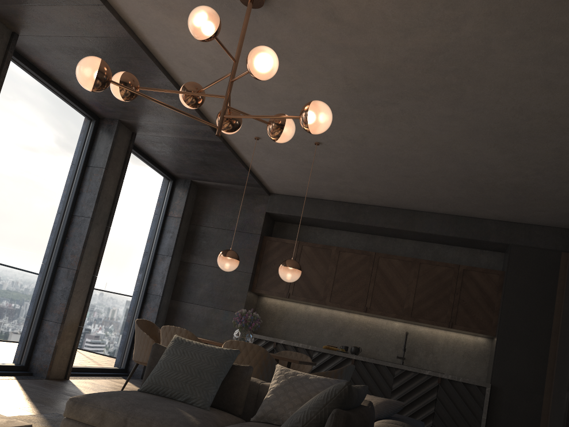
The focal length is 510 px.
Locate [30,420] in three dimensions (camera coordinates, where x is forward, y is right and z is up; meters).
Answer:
(3.32, -1.72, -1.40)

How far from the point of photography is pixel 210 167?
6996mm

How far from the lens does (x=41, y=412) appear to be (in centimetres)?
371

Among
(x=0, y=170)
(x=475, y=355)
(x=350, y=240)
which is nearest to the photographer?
(x=0, y=170)

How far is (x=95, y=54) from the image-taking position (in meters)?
4.65

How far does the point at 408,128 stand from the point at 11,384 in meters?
4.37

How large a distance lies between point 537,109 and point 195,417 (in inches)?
134

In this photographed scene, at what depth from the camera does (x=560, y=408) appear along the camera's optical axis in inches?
212

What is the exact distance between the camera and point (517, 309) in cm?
628

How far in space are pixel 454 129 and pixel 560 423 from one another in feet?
11.1

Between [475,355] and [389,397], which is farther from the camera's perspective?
[475,355]

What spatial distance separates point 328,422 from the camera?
1.71 metres

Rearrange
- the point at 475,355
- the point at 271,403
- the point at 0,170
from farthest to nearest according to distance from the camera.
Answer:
1. the point at 475,355
2. the point at 0,170
3. the point at 271,403

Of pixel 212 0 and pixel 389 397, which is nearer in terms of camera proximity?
pixel 212 0

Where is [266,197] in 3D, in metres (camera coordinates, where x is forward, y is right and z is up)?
(7.71, -0.28, 0.24)

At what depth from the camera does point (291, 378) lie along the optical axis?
3.26m

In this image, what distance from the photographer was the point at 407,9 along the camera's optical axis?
3.32 metres

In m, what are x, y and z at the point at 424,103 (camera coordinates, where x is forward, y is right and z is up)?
(4.33, 1.17, 0.91)

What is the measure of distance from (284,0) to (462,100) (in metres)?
1.66

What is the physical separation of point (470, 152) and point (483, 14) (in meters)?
1.98

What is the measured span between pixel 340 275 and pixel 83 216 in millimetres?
3488

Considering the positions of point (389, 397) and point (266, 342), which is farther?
point (266, 342)

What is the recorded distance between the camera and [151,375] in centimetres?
329
